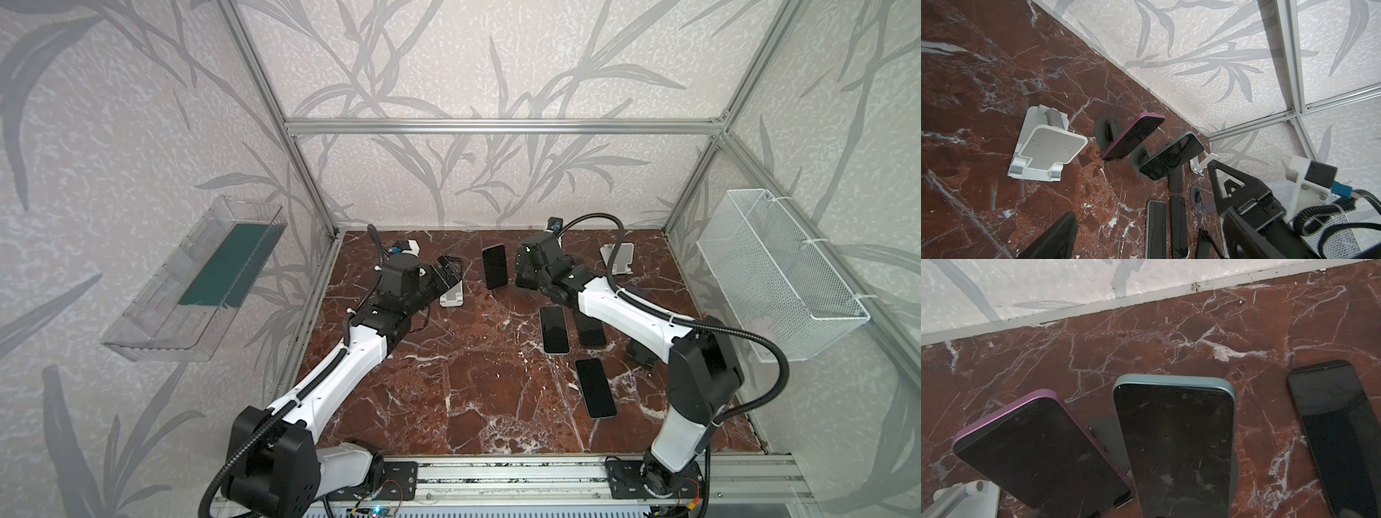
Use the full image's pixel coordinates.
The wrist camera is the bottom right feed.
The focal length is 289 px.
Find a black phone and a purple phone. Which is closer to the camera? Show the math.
Black phone: at (1349, 439), depth ≈ 28.3 cm
Purple phone: at (1042, 460), depth ≈ 21.5 cm
Depths: 21.5 < 28.3
Closer: purple phone
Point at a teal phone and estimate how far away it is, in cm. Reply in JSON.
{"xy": [1174, 452], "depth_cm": 18.5}
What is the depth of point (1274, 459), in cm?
28.9
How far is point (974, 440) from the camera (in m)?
0.19
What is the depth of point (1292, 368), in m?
0.34
